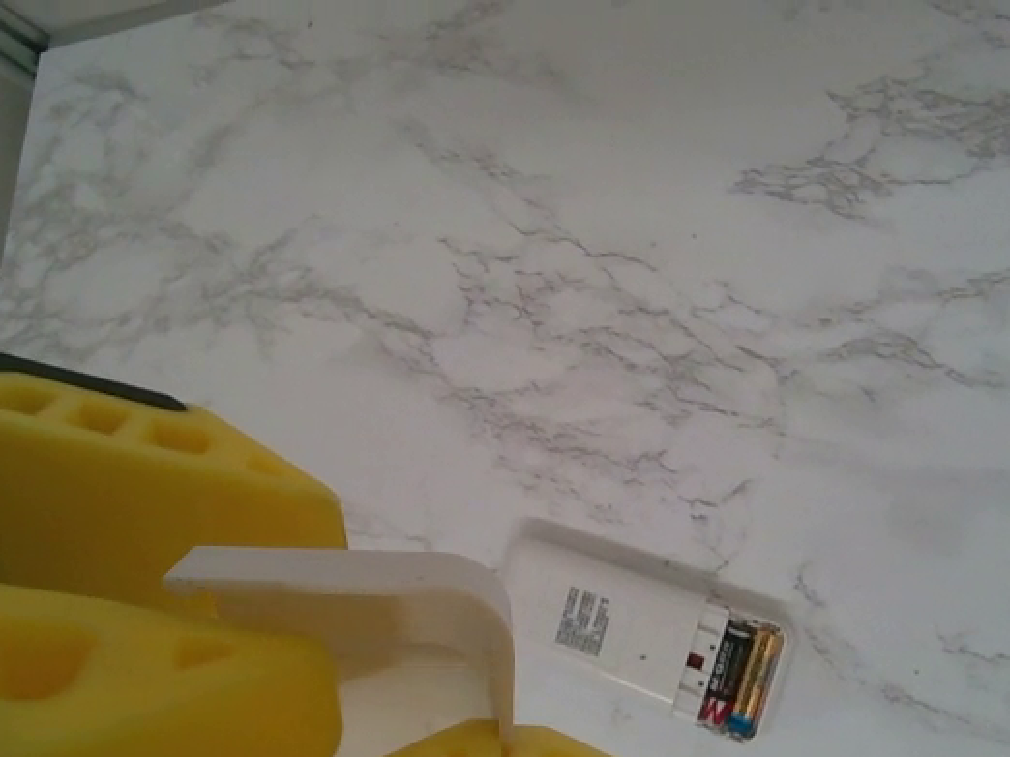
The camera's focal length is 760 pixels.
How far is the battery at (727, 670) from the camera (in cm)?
30.7
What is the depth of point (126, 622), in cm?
7.3
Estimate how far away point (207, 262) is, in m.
0.487
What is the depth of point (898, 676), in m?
0.294
